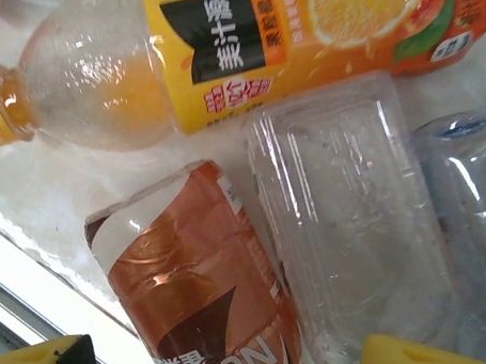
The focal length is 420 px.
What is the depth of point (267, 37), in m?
0.147
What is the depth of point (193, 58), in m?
0.144
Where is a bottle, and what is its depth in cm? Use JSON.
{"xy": [177, 250], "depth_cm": 13.6}
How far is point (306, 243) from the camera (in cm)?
15.2
